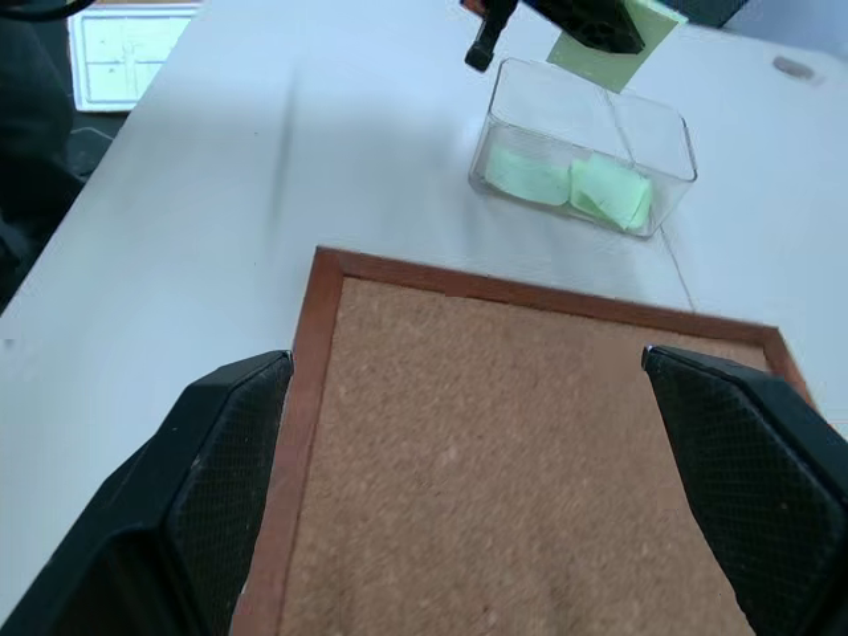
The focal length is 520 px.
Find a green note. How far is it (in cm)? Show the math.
Pixel: (531, 179)
Edge pixels: (486, 164), (569, 190)
Apparent span = √((569 − 486)² + (190 − 164)²) = 87 px
Actual span ≈ 6.7 cm
Distance from the camera = focal length × actual span ÷ apparent span = 520 × 6.7 ÷ 87 = 40.0 cm
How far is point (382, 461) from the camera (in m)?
0.226
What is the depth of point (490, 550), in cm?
21.1
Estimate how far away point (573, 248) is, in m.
0.366
